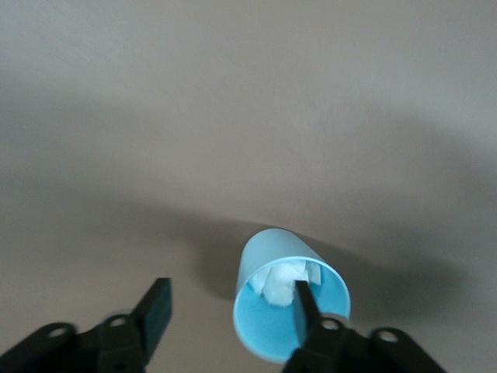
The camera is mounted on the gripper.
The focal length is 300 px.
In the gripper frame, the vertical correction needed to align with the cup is four centimetres down.
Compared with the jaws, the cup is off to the right.
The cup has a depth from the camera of twenty-one centimetres.
